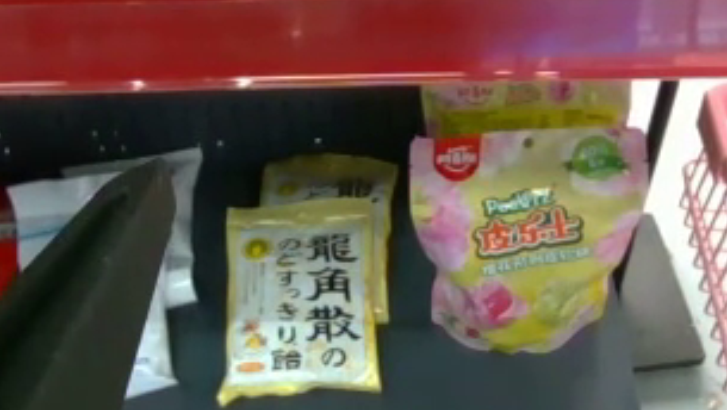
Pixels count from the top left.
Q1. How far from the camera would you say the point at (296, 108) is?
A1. Roughly 800 millimeters from the viewpoint.

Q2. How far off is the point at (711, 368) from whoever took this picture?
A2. 1207 millimeters.

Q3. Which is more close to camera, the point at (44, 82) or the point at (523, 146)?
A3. The point at (44, 82) is closer.

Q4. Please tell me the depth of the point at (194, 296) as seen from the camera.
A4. That's 719 millimeters.

